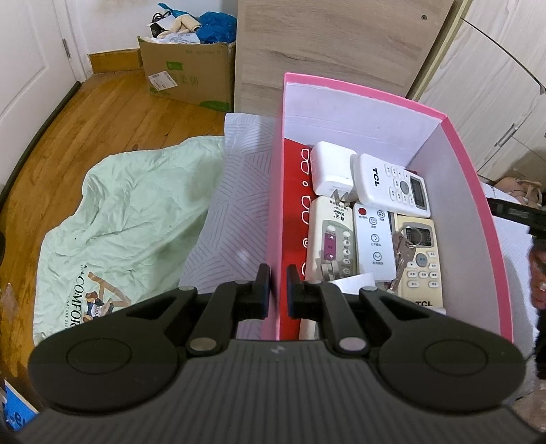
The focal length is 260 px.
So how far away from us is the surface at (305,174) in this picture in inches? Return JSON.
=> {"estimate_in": 10.5}
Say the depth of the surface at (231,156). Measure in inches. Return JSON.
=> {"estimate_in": 12.6}
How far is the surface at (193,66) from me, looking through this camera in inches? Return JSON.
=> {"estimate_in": 26.1}
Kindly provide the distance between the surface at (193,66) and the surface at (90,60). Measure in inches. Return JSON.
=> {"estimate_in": 29.8}
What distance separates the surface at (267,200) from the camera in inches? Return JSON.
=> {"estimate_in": 11.0}
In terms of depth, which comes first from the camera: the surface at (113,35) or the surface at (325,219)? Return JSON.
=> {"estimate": "surface at (325,219)"}
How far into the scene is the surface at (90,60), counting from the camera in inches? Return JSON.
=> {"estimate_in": 33.6}
